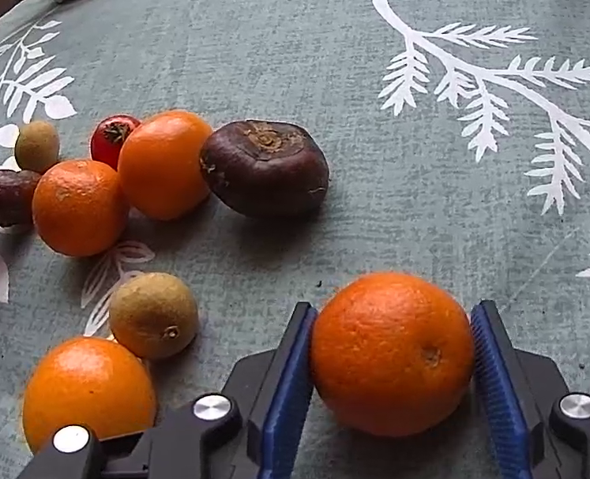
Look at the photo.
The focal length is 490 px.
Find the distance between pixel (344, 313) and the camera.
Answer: 10.7 cm
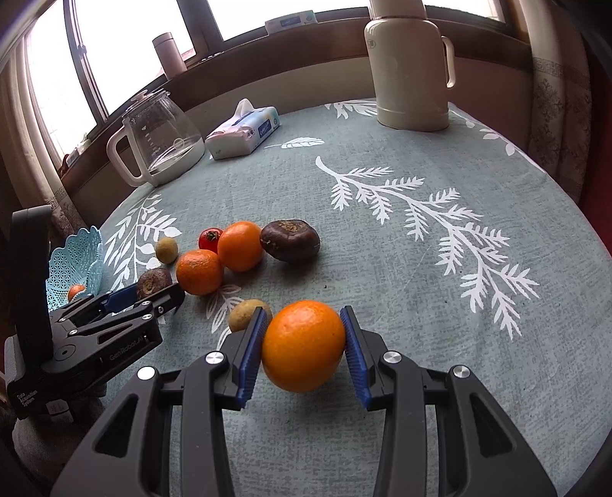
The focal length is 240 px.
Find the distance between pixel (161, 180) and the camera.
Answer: 41.6 cm
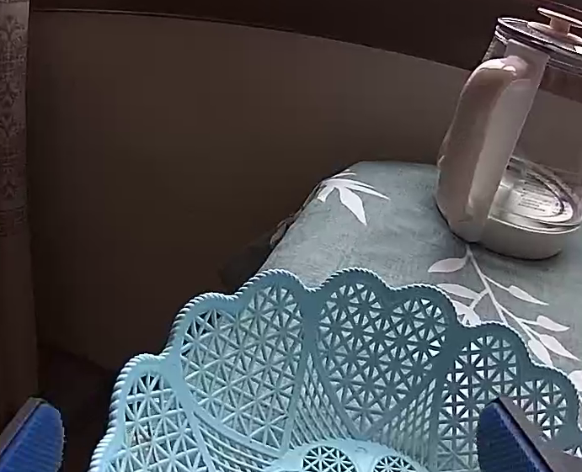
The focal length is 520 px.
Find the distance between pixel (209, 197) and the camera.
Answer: 78.7 cm
